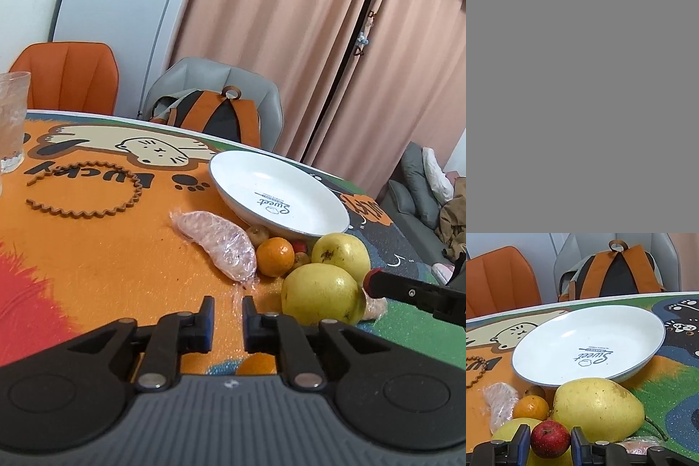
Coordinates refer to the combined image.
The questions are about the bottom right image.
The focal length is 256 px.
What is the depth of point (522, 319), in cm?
58.1
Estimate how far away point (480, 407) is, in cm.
33.6
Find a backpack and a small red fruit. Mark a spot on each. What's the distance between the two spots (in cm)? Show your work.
Backpack: pixel (613, 274), depth ≈ 75.2 cm
Small red fruit: pixel (550, 439), depth ≈ 12.9 cm
Gap across the image ≈ 38.9 cm
Depth gap = 75.2 - 12.9 = 62.3 cm
Total distance = sqrt(gap across the image^2 + depth gap^2) = sqrt(38.9^2 + 62.3^2) = 73.4 cm
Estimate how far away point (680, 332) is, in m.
0.35
